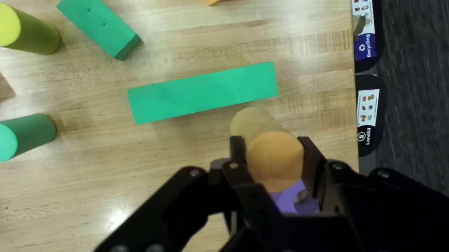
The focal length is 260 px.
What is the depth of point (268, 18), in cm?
33.4
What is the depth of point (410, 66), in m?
1.480
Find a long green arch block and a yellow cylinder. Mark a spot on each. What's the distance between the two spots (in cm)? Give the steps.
Long green arch block: pixel (203, 92), depth ≈ 26.0 cm
Yellow cylinder: pixel (38, 33), depth ≈ 25.9 cm
Offset across the image ≈ 17.6 cm
Depth offset = 26.0 - 25.9 = 0.1 cm
Distance = sqrt(offset across the image^2 + depth offset^2) = sqrt(17.6^2 + 0.1^2) = 17.6 cm
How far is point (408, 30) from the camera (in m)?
1.436
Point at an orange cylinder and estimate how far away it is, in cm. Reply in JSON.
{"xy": [275, 160], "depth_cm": 14.5}
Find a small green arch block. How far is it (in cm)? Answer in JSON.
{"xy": [98, 28], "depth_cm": 27.4}
